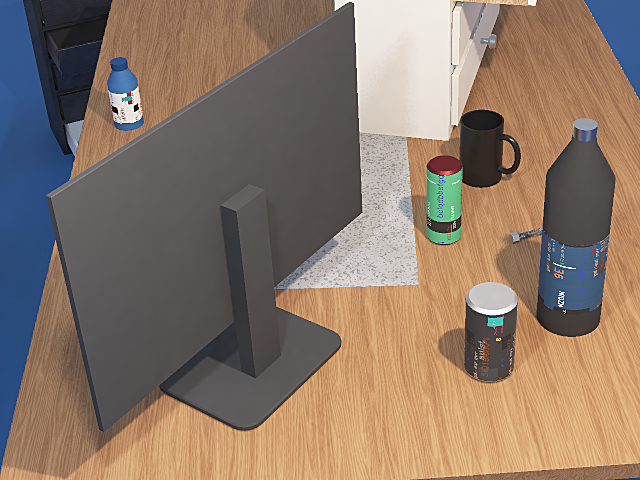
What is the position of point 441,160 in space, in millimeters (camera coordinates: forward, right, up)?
(1743, 181, 119)

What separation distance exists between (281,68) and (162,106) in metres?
0.813

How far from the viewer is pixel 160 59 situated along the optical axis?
2.364m

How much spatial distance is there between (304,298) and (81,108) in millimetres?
1695

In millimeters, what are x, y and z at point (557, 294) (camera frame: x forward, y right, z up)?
(1573, 320, -73)

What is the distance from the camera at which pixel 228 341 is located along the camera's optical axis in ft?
5.324

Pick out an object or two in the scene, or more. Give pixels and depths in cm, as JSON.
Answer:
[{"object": "mug", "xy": [484, 148], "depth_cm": 187.6}]

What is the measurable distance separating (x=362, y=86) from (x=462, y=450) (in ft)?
2.601

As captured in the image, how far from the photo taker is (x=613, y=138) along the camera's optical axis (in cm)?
202.3

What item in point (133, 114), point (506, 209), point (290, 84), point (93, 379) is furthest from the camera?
point (133, 114)

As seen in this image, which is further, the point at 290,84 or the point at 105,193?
the point at 290,84

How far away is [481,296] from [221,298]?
13.06 inches

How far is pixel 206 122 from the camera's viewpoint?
134.3 centimetres

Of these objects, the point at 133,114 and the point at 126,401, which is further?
the point at 133,114

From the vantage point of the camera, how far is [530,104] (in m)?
2.134

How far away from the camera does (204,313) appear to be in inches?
57.47

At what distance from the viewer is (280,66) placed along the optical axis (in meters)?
1.427

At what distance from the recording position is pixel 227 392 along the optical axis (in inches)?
60.58
